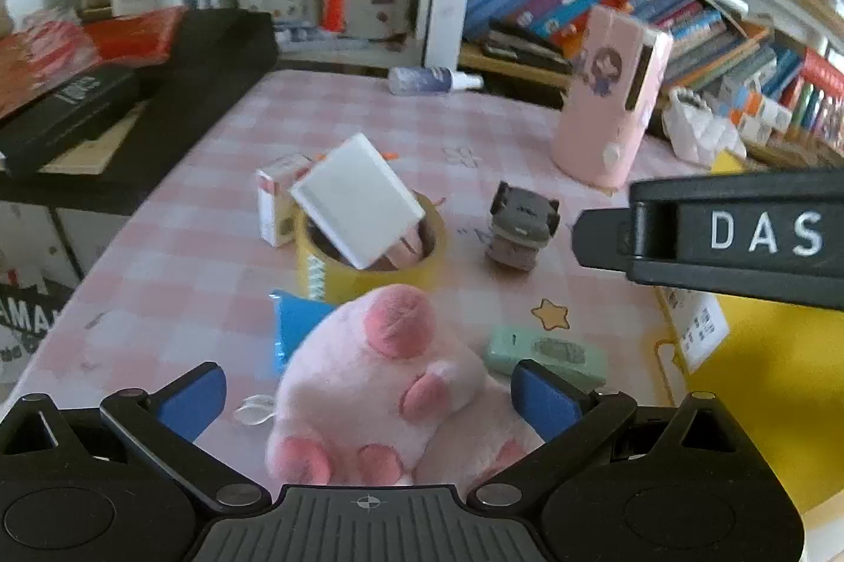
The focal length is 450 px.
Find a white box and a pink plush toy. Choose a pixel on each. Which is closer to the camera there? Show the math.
White box: pixel (357, 208), depth ≈ 20.3 cm
Pink plush toy: pixel (387, 395), depth ≈ 13.7 cm
Compare the depths: 13.7 < 20.3
Closer to the camera: pink plush toy
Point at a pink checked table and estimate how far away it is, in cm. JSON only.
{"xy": [191, 264], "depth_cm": 26.6}
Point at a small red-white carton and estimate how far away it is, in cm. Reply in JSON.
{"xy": [277, 199], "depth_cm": 25.9}
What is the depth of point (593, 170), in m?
0.370
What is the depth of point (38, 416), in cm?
7.1
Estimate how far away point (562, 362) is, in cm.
20.9
